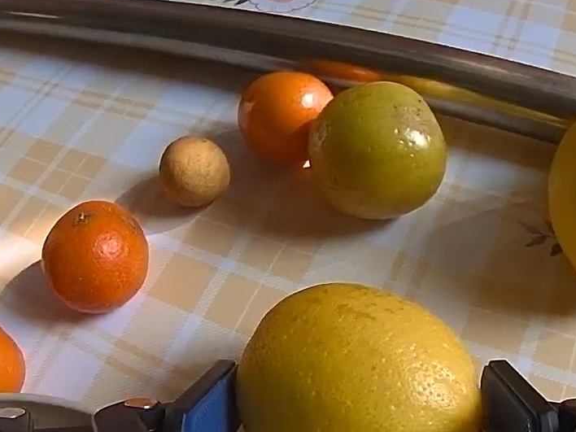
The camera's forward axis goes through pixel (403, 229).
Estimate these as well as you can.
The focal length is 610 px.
What would the coordinates of the large lemon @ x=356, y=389 be in the camera's reference frame (x forward, y left, z up), in mm? -> (113, 1, -29)
How many mm is the long metal tube from the camera along each axis? The axes are x forward, y left, z up; give signed x, y, z. -> (221, -55, 52)
